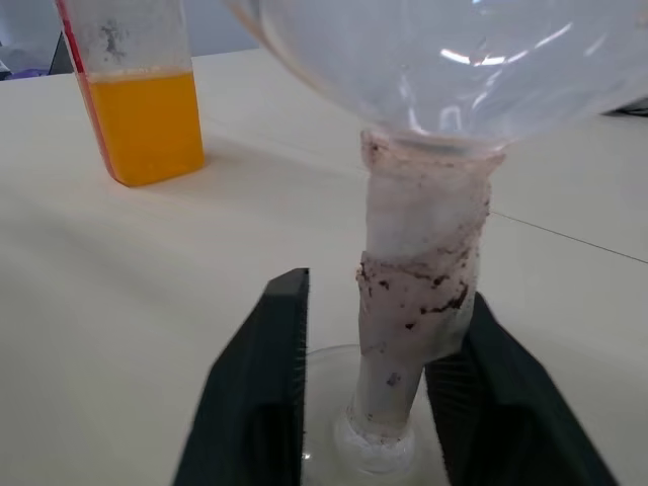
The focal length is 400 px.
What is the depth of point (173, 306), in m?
0.147
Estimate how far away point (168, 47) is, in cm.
21.9
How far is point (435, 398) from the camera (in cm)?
7.9
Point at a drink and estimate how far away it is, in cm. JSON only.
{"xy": [147, 111], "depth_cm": 22.6}
